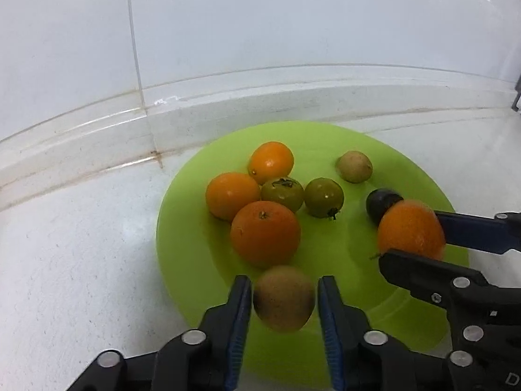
Prompt: What does the small brown fruit measure across? Tell me briefly.
Response: Looks like 2.8 centimeters.

Prompt: Which has the larger distance to the camera, the green plate or the small brown fruit? Tell me briefly.
Response: It would be the small brown fruit.

Prompt: Could you tell me how far apart the small brown fruit seen at (354, 166) and the green plate seen at (193, 248) really are? Tell me briefly.
Response: Best guess: 13.4 centimeters.

